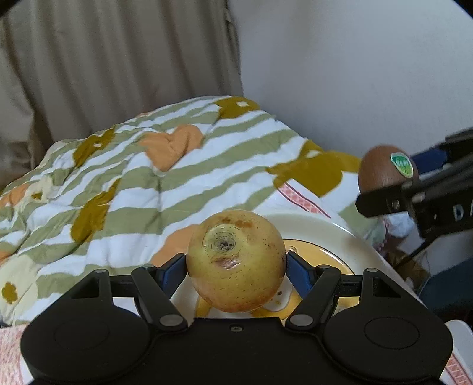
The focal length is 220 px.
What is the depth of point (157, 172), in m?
0.620
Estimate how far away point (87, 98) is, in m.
0.857
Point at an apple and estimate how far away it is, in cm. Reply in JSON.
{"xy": [235, 259], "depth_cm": 12.0}
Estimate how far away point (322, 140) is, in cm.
82.7
